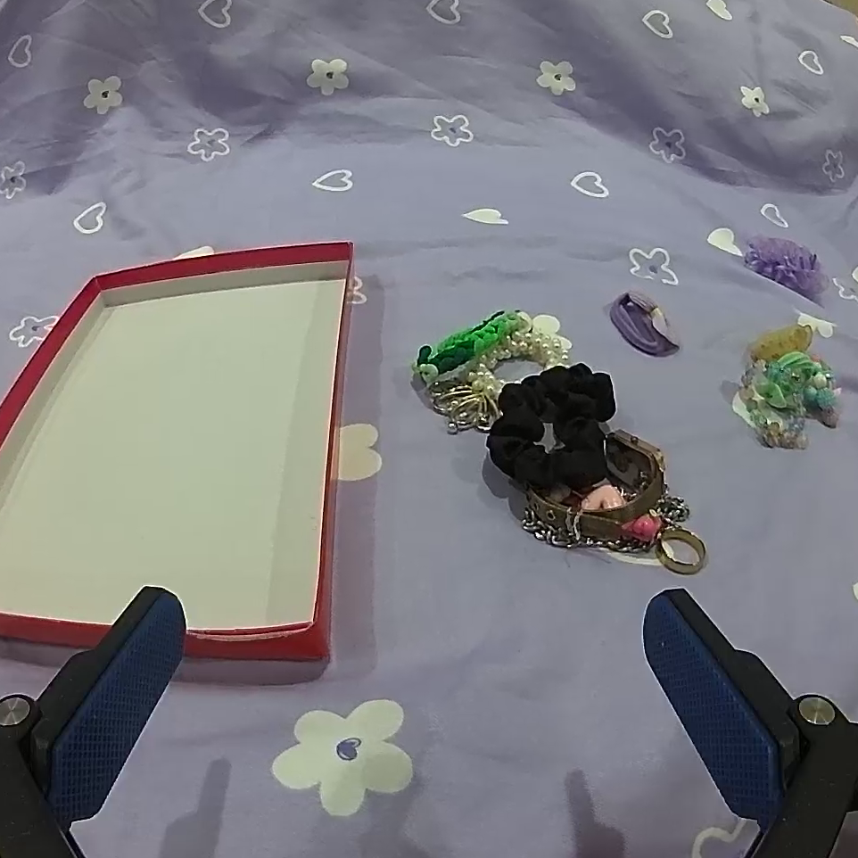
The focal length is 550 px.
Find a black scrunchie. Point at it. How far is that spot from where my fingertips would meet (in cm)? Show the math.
Where the fingertips would meet: pixel (414, 580), depth ≈ 13.1 cm
Black scrunchie: pixel (565, 395), depth ≈ 25.9 cm
Forward = object depth - fingertip depth = 25.9 - 13.1 = 12.8 cm
Right of the fingertips ≈ 7.3 cm
Down from the fingertips ≈ -5.5 cm
Straight-line distance = √(forward² + right² + down²) = √(12.8² + 7.3² + (-5.5)²) = 15.7 cm
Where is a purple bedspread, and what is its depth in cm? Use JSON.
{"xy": [110, 70], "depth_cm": 41.1}
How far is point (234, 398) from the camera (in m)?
0.300
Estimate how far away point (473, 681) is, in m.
0.174
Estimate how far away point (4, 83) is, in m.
0.387
